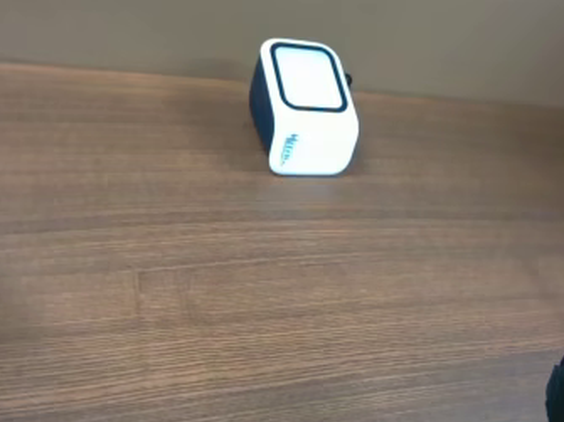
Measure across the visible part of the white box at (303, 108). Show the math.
Real size ≈ 13.8 cm
Edges: (303, 41), (303, 174)
Size in pixels = 174 - 41 = 133 px
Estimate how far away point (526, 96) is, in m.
0.802
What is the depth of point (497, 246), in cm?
54.4
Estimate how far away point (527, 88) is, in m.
0.791
